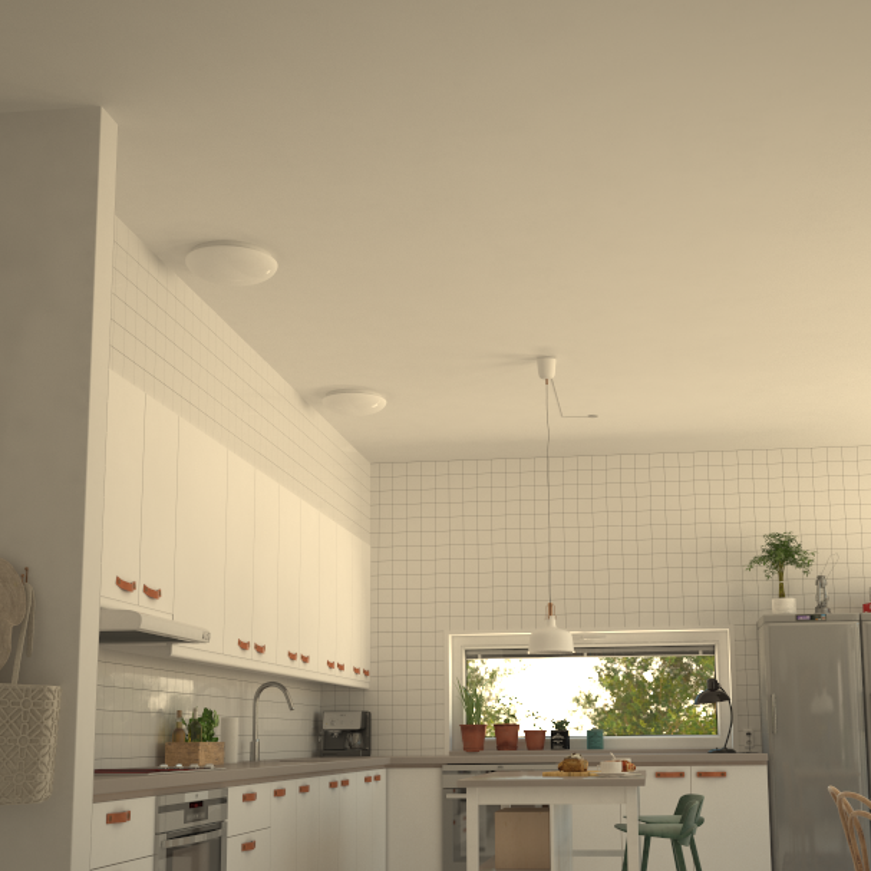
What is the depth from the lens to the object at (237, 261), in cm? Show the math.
Edge pixels: (185, 257), (277, 270)
True size parallel to the image plane ≈ 35.8 cm
Size in the image = sqrt((277 - 185)^2 + (270 - 257)^2) = 93 px
Focal length ≈ 1270 px
Distance = focal length * true size / size in the image = 1270 * 35.8 / 93 = 488.9 cm
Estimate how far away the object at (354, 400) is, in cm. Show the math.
Edge pixels: (321, 401), (387, 403)
True size parallel to the image plane ≈ 36.1 cm
Size in the image = sqrt((387 - 321)^2 + (403 - 401)^2) = 66 px
Distance = focal length * true size / size in the image = 1270 * 36.1 / 66 = 694.7 cm
